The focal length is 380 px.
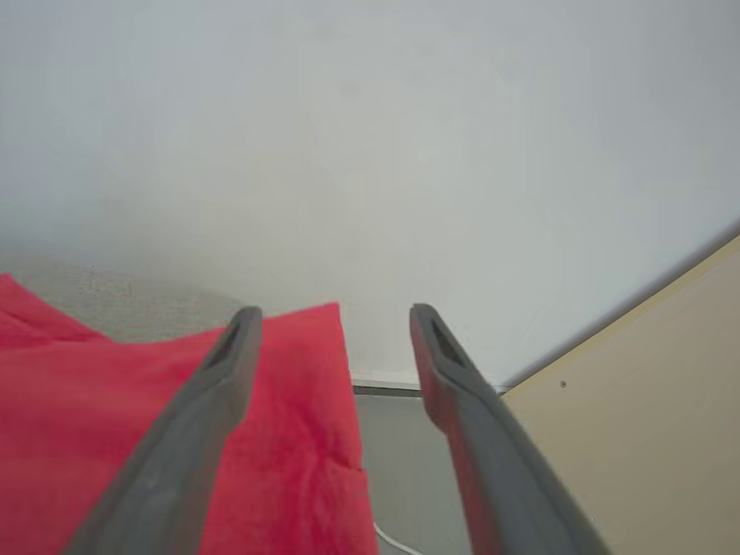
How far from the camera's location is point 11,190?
278 mm

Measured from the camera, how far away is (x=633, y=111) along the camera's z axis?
413 millimetres

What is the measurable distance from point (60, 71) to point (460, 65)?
28.9 centimetres

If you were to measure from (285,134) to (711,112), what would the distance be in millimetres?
470

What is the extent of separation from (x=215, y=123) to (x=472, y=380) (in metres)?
0.288

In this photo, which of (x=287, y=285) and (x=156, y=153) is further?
(x=287, y=285)

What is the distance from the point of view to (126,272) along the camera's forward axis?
35.1 cm

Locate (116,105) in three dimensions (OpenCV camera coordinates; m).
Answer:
(-0.180, -0.123, 0.265)

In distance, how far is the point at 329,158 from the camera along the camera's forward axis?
33.5 centimetres

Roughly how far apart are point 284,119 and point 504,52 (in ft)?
0.604

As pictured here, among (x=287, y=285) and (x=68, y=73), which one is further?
(x=287, y=285)

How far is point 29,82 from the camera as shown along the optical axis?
24.2 cm

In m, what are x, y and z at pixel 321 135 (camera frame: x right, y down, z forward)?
(-0.040, -0.117, 0.320)

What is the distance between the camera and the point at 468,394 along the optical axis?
80mm

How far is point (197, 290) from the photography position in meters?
0.386

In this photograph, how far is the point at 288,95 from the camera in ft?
0.965

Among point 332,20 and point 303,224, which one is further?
point 303,224
